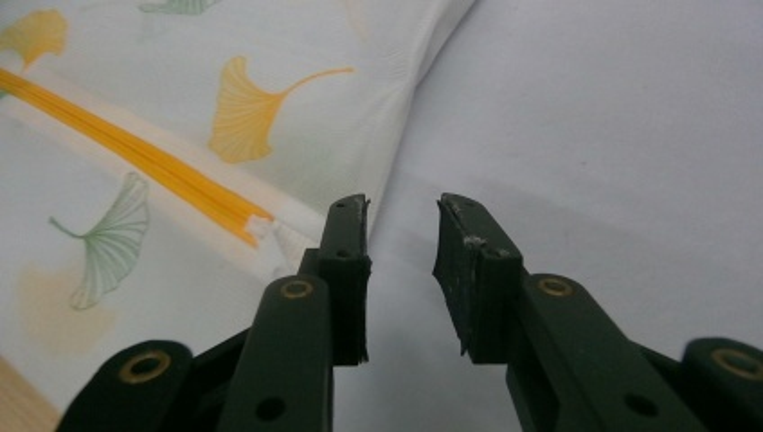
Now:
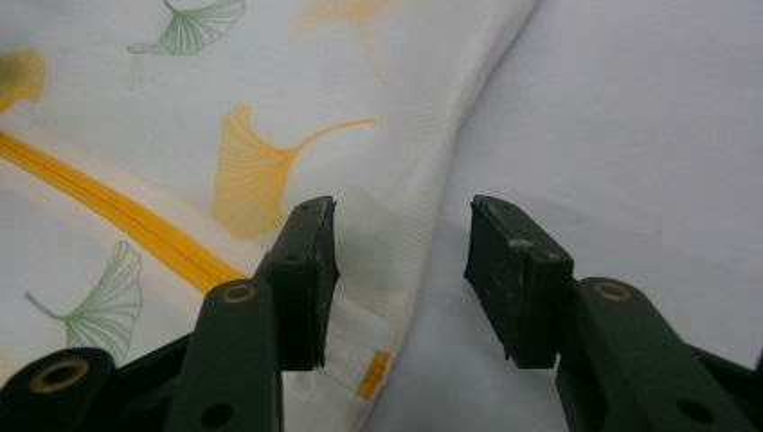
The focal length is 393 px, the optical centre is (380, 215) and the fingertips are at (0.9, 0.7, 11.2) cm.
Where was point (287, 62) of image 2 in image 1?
[278, 20]
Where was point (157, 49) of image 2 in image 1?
[165, 9]
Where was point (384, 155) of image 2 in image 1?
[356, 99]
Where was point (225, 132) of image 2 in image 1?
[224, 80]
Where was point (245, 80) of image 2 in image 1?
[242, 35]
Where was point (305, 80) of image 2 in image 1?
[293, 35]
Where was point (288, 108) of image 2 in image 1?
[278, 60]
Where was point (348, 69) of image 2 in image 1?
[330, 26]
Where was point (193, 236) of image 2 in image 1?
[192, 165]
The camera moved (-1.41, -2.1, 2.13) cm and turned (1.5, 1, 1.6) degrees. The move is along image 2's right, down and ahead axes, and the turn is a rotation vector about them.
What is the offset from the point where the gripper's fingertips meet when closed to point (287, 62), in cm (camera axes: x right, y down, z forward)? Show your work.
In image 1: (278, 20)
Lens distortion: small
Corrected for the turn = (278, 20) rotated by (-1.5, -1, -1.6) degrees = (267, 35)
Parallax in y = 35 - 62 = -27 px
Pixels from centre = 35 - 215 = -180 px
Depth = (focal length × move down - pixels from centre × move ahead) / parallax = (393 × (-2.1) - (-180) × 2.13) / (-27) = (-825.3 - (-383.4)) / (-27) = -441.9 / (-27) = 16.4 cm
Right of the camera = (x - centre x) × depth / focal length = (287 - 380) × 16.4 / 393 = -3.9 cm
Down from the camera = (y - centre y) × depth / focal length = (62 - 215) × 16.4 / 393 = -6.4 cm
From the fingertips = (right, down, depth) - fingertips = (-3.9, -6.4, 16.4) - (0.9, 0.7, 11.2) = (-4.8, -7.1, 5.2) cm
Would the fingertips close on that exact spot? no
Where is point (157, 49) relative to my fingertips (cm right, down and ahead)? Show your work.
In image 1: (165, 9)
Lens distortion: small
Corrected for the turn = (165, 9) rotated by (-1.5, -1, -1.6) degrees = (153, 26)
Parallax in y = 26 - 49 = -23 px
Pixels from centre = 26 - 215 = -189 px
Depth = (focal length × move down - pixels from centre × move ahead) / parallax = (393 × (-2.1) - (-189) × 2.13) / (-23) = (-825.3 - (-402.57)) / (-23) = -422.73 / (-23) = 18.4 cm
Right of the camera = (x - centre x) × depth / focal length = (157 - 380) × 18.4 / 393 = -10.4 cm
Down from the camera = (y - centre y) × depth / focal length = (49 - 215) × 18.4 / 393 = -7.8 cm
From the fingertips = (right, down, depth) - fingertips = (-10.4, -7.8, 18.4) - (0.9, 0.7, 11.2) = (-11.3, -8.5, 7.2) cm
Would the fingertips close on that exact spot? no
